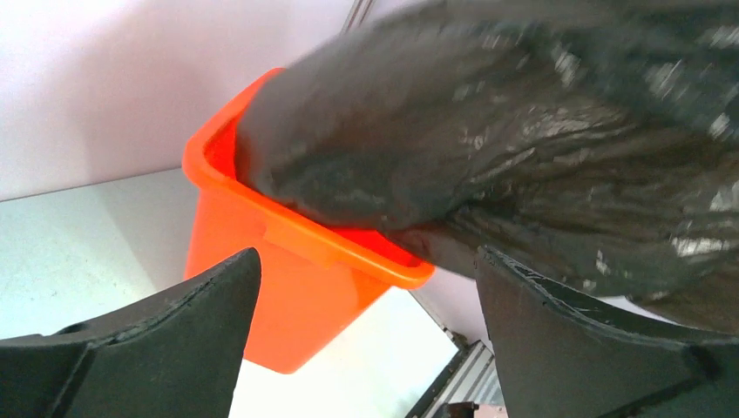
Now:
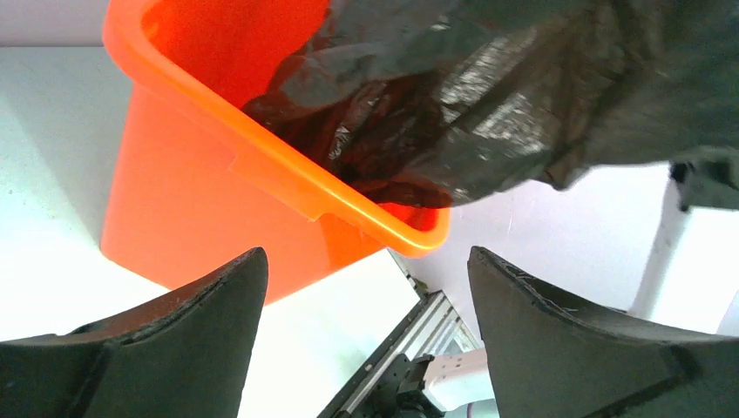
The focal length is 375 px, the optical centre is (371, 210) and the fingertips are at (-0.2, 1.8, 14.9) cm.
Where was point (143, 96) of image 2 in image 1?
[205, 197]
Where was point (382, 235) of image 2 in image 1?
[379, 273]
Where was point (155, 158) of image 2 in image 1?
[214, 240]
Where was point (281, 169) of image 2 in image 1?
[295, 231]
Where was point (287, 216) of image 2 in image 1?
[309, 269]
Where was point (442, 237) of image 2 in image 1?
[430, 271]
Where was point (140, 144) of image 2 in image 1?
[204, 232]
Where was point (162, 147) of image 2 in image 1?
[218, 232]
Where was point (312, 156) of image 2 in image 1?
[321, 223]
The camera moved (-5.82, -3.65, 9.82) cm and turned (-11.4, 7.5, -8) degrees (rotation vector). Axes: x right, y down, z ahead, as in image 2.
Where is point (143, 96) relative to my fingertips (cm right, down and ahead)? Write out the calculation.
Match in image 1: (205, 197)
Lens distortion: small
Without the rotation = (205, 197) rotated by (11.4, -7.5, 8) degrees = (144, 88)
Shift in y = 88 − 96 = -8 px, too small to triangulate
Estimated depth ≈ 26.5 cm
Right of the camera ≈ -16.3 cm
Down from the camera ≈ -8.2 cm
Offset = (right, down, depth) − fingertips = (-16.3, -8.2, 26.5) − (-0.2, 1.8, 14.9) = (-16.1, -10.0, 11.6) cm
If I closed now, would that point be between the fingertips? no
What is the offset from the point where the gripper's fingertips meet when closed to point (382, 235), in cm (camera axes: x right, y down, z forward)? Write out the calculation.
Match in image 1: (379, 273)
Lens distortion: small
Without the rotation = (379, 273) rotated by (11.4, -7.5, 8) degrees = (326, 195)
Shift in x = 326 − 382 = -56 px
Pixels from centre = 326 − 371 = -45 px
Depth = (focal length × move right − pixels from centre × move ahead) ÷ shift = (375 × (-5.82) − (-45) × 9.82) ÷ (-56) = (-2182.5 − (-441.9)) ÷ (-56) = -1740.6 ÷ (-56) = 31.1 cm
Right of the camera = (x − centre x) × depth ÷ focal length = (382 − 371) × 31.1 ÷ 375 = 0.9 cm
Down from the camera = (y − centre y) × depth ÷ focal length = (235 − 210) × 31.1 ÷ 375 = 2.1 cm
Offset = (right, down, depth) − fingertips = (0.9, 2.1, 31.1) − (-0.2, 1.8, 14.9) = (1.1, 0.3, 16.2) cm
If I closed now, would that point be between the fingertips? no
